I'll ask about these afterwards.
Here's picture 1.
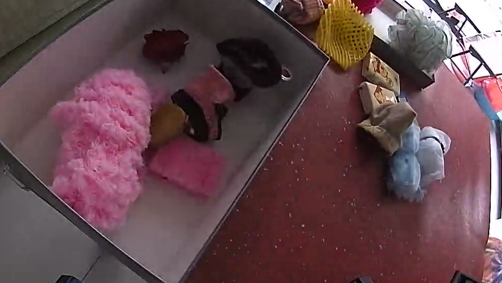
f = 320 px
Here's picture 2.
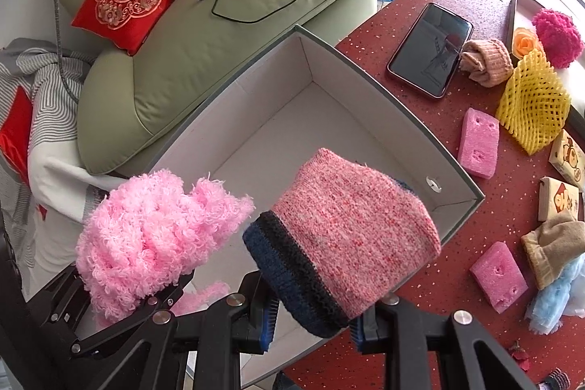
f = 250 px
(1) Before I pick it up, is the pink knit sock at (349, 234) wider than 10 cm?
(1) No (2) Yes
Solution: 1
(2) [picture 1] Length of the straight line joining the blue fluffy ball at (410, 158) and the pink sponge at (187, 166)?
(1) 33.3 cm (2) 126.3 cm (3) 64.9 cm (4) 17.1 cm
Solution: 1
